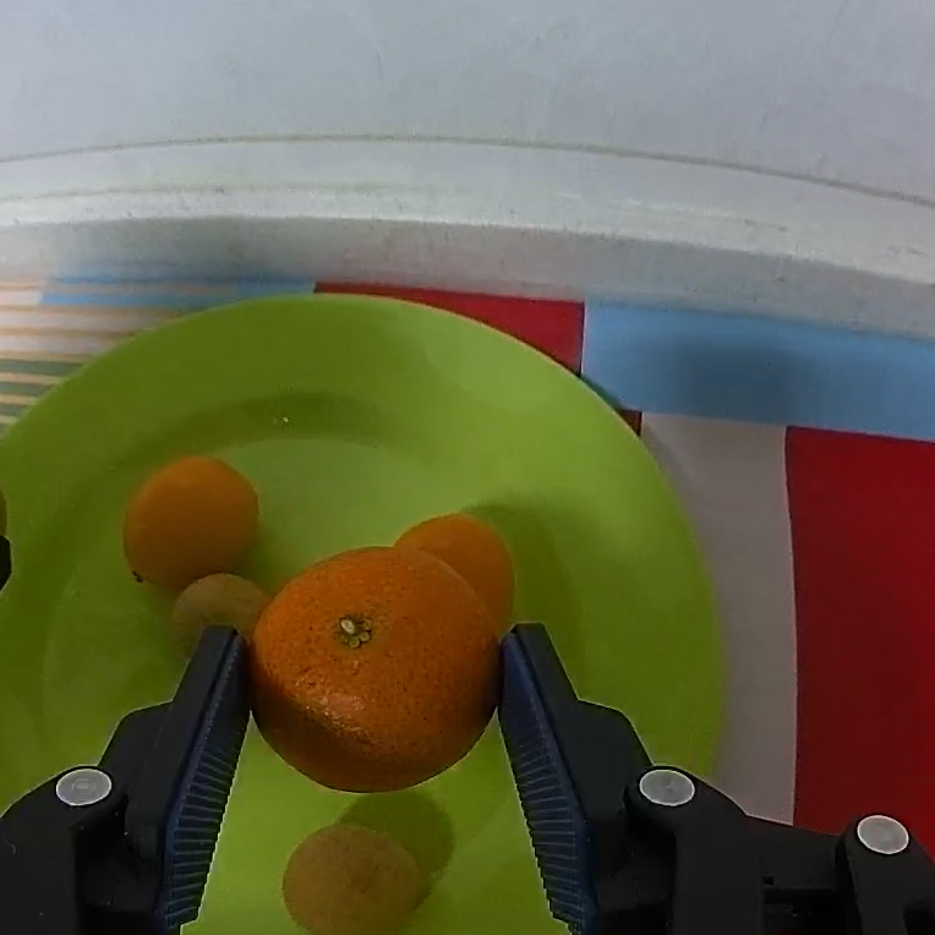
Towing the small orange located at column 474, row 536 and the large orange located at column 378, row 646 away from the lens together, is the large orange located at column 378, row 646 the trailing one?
Yes.

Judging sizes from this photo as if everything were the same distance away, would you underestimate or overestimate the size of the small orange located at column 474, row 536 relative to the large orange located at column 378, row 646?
Underestimate.

